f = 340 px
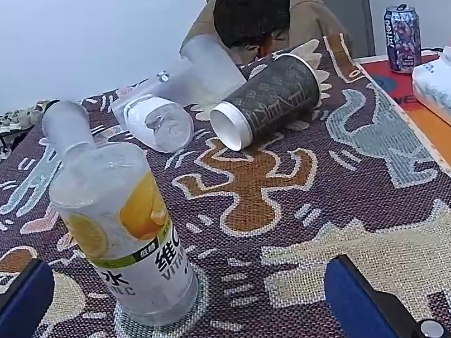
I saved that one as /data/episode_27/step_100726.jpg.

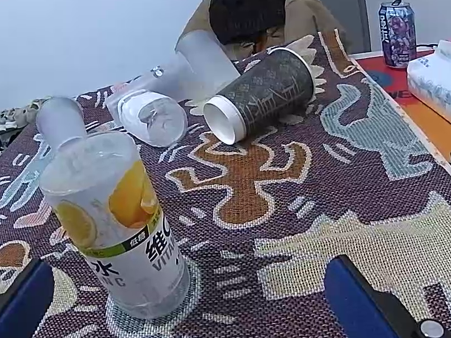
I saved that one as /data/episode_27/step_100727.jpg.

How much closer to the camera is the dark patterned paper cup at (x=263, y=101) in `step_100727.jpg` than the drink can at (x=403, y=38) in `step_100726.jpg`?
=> 0.062 m.
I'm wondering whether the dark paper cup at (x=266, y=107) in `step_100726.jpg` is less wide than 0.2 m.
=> Yes.
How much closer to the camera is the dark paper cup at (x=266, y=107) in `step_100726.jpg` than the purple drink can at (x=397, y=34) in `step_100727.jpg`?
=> 0.066 m.
